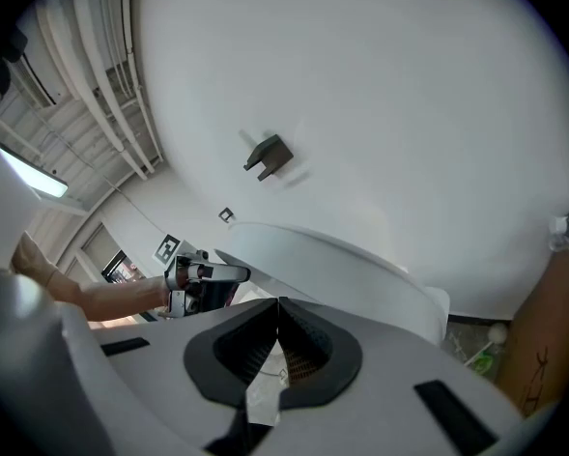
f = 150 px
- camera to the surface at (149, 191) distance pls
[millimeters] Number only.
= 1910
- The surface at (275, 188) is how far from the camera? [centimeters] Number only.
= 68.6
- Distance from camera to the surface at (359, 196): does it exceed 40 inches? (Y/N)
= N
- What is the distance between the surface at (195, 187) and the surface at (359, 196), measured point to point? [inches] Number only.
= 82.8
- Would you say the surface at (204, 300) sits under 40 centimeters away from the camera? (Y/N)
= Y
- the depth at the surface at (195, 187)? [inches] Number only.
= 72.1
